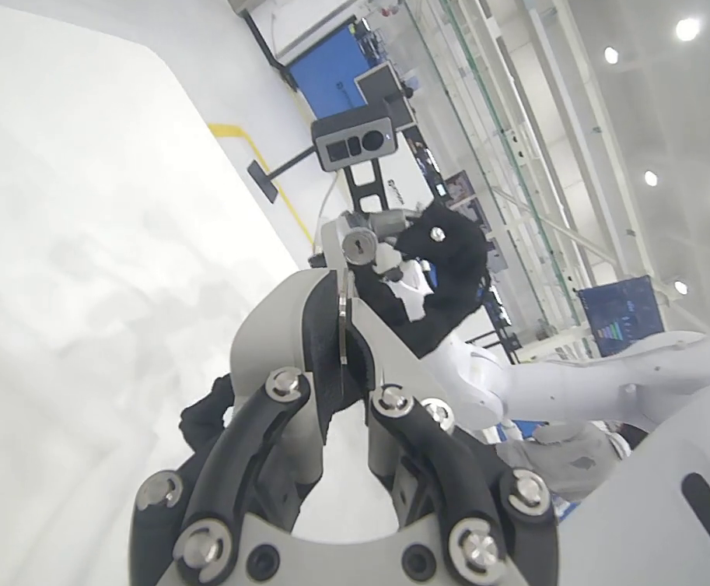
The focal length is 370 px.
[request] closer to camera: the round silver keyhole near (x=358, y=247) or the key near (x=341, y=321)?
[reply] The key
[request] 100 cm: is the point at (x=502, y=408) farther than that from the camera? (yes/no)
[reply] No
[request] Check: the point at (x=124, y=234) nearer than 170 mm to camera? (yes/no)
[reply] No
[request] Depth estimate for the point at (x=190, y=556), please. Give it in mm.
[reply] 56 mm
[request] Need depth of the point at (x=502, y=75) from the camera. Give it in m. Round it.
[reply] 4.57 m
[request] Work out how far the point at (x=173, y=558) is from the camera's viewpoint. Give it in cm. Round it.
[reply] 6 cm
